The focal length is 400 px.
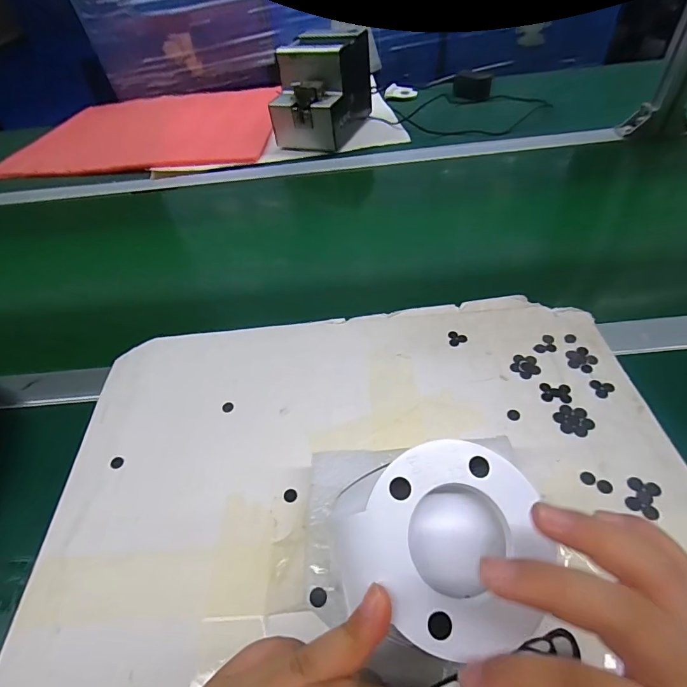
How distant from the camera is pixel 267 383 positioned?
396 mm

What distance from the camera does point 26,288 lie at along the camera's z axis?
1229 millimetres

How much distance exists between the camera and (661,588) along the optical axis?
0.132m

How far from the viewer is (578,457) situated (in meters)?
0.317

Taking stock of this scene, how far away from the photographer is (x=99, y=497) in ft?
1.078

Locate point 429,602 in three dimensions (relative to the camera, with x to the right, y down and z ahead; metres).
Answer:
(0.035, 0.107, 0.167)

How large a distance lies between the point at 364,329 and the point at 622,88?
28.76 inches

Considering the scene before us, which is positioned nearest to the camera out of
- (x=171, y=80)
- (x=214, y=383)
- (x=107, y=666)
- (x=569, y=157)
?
(x=107, y=666)

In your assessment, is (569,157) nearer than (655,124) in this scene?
No

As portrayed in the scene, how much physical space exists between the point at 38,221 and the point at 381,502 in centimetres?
137.8

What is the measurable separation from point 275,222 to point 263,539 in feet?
3.836

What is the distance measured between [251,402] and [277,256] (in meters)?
1.068

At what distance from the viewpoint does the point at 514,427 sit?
33.8 cm

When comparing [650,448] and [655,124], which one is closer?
[650,448]

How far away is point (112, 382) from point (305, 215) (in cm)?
103.3

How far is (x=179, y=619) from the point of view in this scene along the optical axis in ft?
0.884

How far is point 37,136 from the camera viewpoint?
0.896 metres

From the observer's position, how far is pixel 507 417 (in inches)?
13.60

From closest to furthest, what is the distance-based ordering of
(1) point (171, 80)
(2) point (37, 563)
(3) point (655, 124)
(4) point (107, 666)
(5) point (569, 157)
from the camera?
(4) point (107, 666) < (2) point (37, 563) < (3) point (655, 124) < (1) point (171, 80) < (5) point (569, 157)

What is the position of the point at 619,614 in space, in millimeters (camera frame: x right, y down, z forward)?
(87, 85, 127)

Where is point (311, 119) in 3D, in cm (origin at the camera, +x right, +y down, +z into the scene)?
(-5.6, -39.0, 70.0)

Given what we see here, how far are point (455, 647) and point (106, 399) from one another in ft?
1.217

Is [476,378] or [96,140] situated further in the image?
[96,140]
